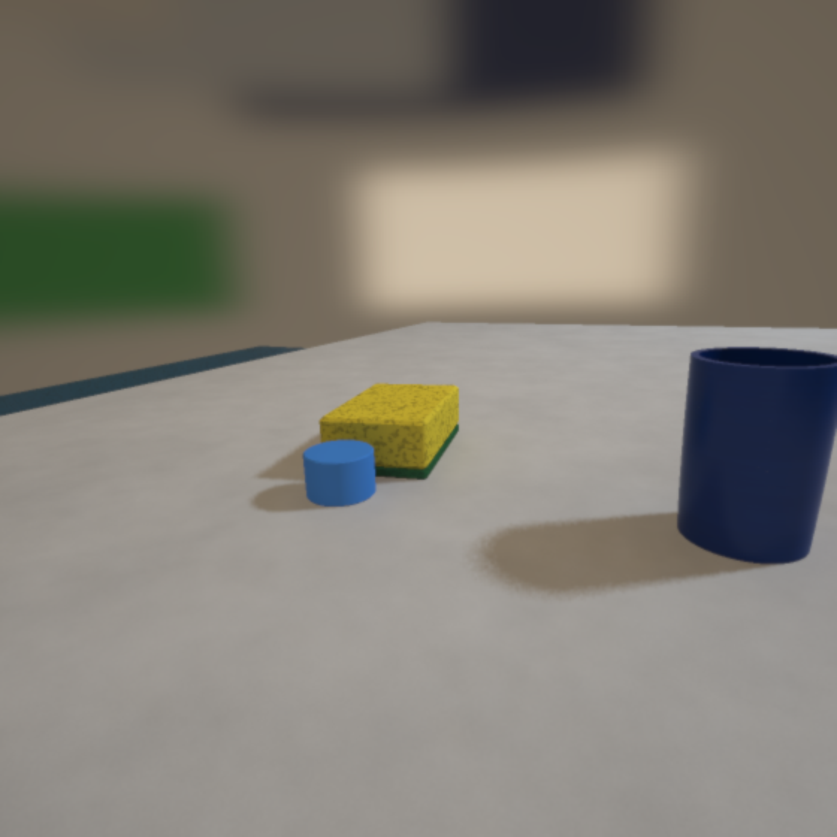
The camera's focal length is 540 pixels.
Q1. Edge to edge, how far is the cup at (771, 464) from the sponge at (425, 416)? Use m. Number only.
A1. 0.126

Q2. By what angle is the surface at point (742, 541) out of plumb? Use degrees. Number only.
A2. 2

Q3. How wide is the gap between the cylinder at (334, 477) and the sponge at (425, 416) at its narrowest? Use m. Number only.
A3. 0.007

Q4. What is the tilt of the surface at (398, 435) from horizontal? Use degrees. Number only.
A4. 90

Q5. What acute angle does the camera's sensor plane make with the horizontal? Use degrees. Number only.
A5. 75

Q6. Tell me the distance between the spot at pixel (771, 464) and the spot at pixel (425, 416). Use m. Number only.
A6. 0.167

